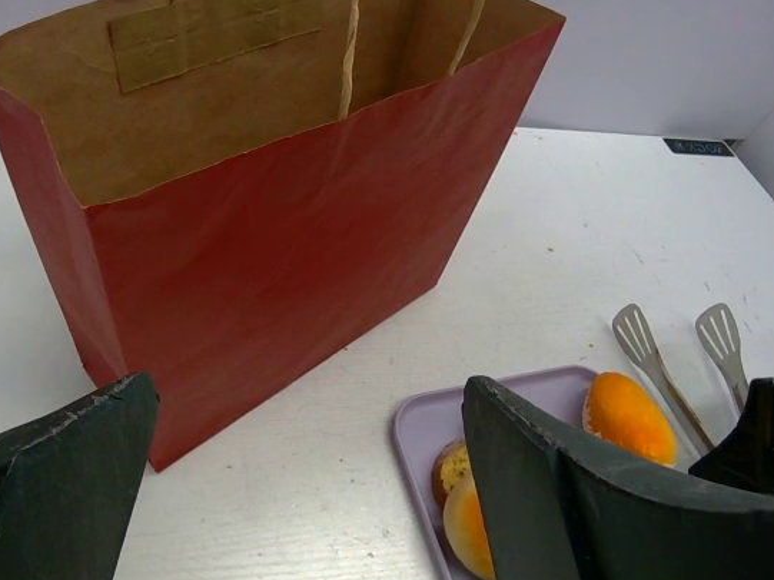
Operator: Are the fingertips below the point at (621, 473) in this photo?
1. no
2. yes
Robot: 1
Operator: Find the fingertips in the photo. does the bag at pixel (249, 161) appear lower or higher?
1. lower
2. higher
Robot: 2
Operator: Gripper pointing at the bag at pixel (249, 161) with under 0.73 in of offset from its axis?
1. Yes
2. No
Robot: 2
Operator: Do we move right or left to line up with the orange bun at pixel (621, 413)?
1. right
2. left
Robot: 1
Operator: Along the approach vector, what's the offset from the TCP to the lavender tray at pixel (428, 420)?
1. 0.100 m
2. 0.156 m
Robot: 2
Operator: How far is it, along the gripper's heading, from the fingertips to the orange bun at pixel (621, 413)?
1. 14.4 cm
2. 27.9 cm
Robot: 1
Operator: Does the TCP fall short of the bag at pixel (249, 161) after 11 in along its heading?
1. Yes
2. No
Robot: 2
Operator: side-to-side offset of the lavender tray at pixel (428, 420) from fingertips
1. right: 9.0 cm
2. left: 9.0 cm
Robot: 1
